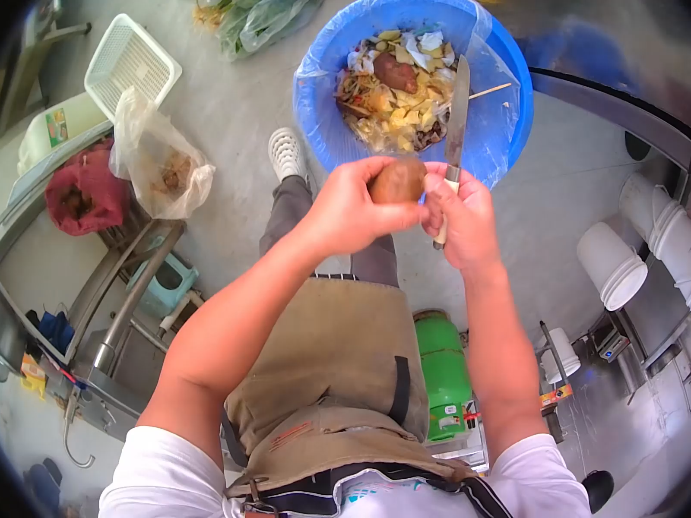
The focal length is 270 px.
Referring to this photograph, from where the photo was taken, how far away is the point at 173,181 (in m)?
0.827

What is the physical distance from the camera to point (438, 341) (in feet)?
3.781

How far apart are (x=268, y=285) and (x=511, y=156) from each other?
467mm

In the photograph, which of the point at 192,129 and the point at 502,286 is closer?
the point at 502,286

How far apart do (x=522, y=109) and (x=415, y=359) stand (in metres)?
0.508

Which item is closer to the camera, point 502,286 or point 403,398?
point 502,286

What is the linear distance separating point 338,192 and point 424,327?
3.779ft

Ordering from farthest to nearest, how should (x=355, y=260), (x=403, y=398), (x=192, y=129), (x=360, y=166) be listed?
(x=192, y=129), (x=355, y=260), (x=403, y=398), (x=360, y=166)

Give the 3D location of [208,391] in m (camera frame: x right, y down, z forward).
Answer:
(-0.140, 0.135, 0.220)

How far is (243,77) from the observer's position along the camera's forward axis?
24.95 inches

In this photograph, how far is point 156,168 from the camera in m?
0.714

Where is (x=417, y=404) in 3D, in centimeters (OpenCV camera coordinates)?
(12.5, 25.9, 41.0)

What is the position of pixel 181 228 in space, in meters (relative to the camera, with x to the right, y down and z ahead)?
(-0.677, -0.118, 0.940)

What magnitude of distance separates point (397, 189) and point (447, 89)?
0.422 metres

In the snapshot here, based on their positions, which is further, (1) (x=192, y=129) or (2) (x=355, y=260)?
(1) (x=192, y=129)

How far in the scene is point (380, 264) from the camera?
59.2cm

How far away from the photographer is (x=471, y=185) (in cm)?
25.3

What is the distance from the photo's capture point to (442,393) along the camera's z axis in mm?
1087

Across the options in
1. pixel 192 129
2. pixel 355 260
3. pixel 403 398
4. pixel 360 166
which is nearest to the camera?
pixel 360 166

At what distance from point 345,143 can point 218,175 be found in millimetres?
579

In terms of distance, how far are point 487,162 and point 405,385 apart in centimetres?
45.0

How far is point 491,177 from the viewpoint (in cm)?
43.6

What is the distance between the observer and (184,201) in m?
0.785
